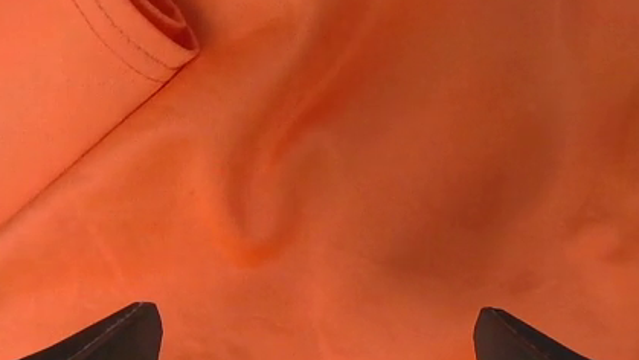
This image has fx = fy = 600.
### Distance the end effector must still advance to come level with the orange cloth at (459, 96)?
7.2 centimeters or so.

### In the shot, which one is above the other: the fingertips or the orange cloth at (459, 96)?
The orange cloth at (459, 96) appears above the fingertips in the shot.

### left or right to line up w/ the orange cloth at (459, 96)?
The orange cloth at (459, 96)? right.

